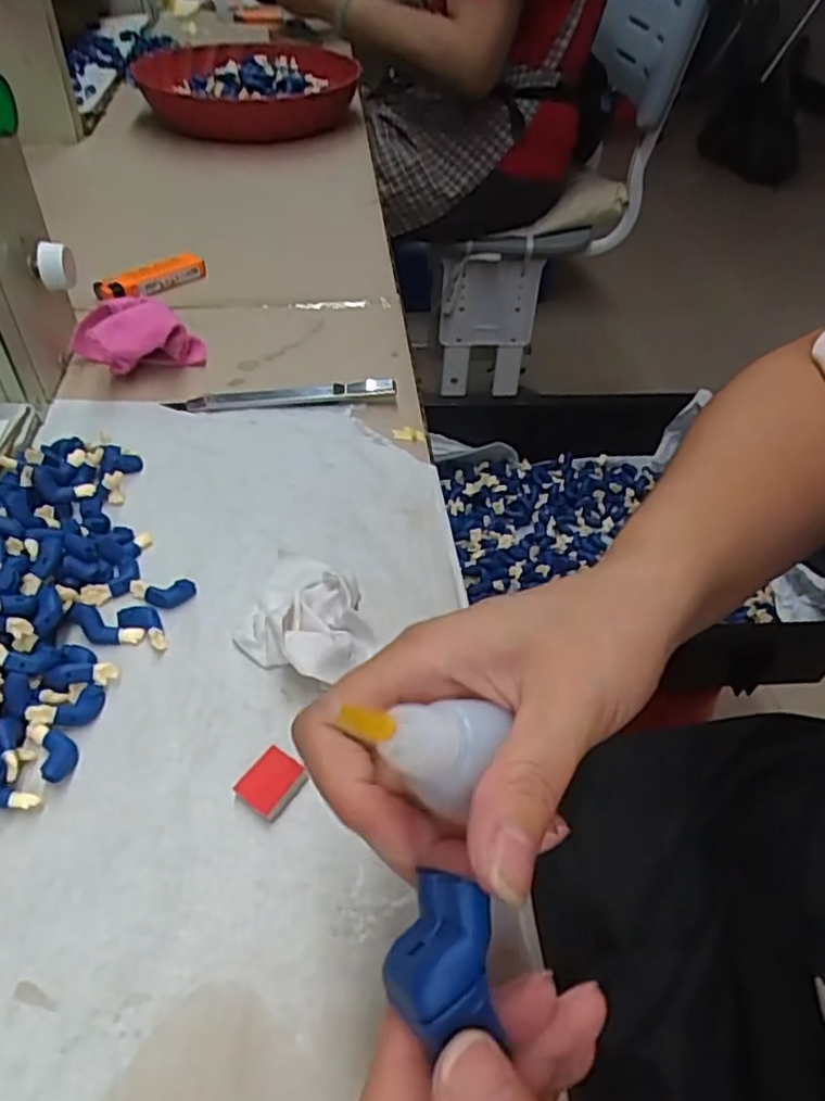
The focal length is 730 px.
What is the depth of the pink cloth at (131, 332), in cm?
45.1
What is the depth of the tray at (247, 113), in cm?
79.4
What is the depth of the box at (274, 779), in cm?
26.7
